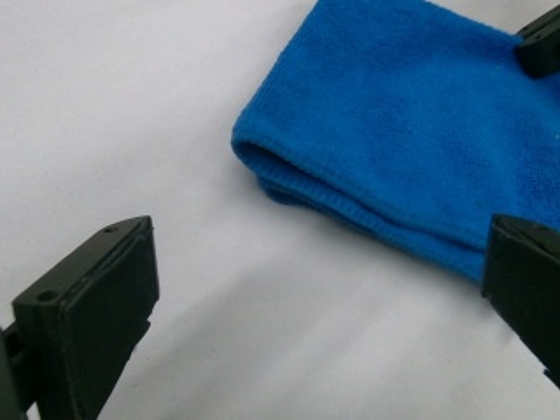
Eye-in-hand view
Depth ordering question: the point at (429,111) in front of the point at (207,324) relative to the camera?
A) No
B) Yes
A) No
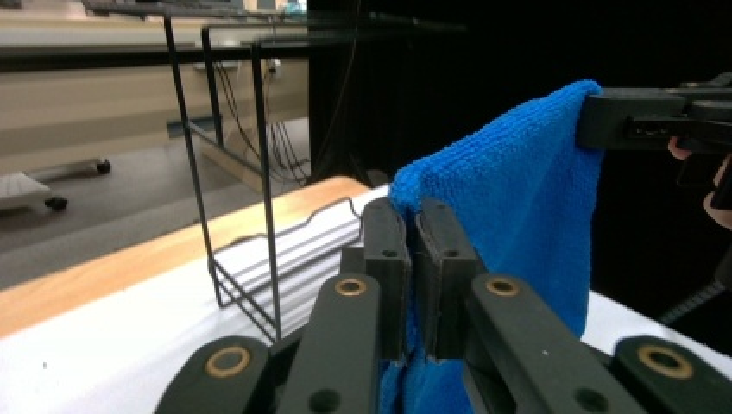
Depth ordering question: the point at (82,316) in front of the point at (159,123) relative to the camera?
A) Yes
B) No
A) Yes
